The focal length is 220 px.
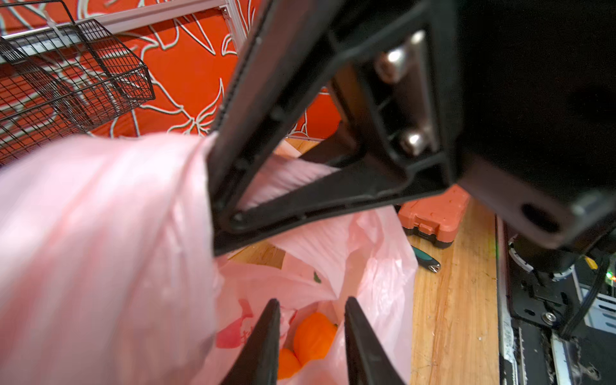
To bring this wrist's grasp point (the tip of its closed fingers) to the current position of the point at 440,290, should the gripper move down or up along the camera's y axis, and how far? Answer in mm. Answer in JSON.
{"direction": "down", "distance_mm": 97}

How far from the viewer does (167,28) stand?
54.4 cm

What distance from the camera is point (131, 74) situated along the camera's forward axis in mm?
467

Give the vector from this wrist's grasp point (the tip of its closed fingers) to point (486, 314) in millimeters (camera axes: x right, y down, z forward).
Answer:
(238, 114, 199)

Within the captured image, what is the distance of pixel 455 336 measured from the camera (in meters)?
0.28

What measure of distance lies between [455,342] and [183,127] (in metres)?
0.74

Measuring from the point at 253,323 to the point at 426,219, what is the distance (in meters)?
0.29

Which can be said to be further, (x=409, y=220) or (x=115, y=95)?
(x=115, y=95)

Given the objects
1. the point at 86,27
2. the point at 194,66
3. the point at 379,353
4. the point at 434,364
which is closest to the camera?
the point at 379,353

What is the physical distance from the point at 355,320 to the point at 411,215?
327mm

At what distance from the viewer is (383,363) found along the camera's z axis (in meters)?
0.06

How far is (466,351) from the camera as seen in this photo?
0.27 meters

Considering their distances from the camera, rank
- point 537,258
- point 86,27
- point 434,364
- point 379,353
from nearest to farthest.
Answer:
1. point 379,353
2. point 434,364
3. point 537,258
4. point 86,27

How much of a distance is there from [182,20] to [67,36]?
25.8 centimetres

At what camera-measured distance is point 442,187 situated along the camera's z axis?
6.9 centimetres

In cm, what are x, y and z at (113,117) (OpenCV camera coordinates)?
(-39.6, -12.8, 43.0)

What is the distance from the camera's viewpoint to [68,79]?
408 millimetres

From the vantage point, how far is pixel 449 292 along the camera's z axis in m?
0.32

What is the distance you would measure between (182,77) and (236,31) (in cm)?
23.9

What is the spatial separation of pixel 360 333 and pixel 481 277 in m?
0.36

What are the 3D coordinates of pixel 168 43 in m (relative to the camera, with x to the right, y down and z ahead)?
(-0.368, -0.342, 0.552)

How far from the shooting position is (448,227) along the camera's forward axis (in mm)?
337

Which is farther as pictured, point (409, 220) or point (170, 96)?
point (170, 96)

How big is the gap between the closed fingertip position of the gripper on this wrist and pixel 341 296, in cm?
3.2

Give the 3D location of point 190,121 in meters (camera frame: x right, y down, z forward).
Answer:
(-0.360, -0.179, 0.638)

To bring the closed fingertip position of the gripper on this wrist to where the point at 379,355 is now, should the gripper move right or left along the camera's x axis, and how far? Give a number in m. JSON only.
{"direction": "right", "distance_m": 0.020}

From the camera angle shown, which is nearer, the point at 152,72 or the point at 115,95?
the point at 115,95
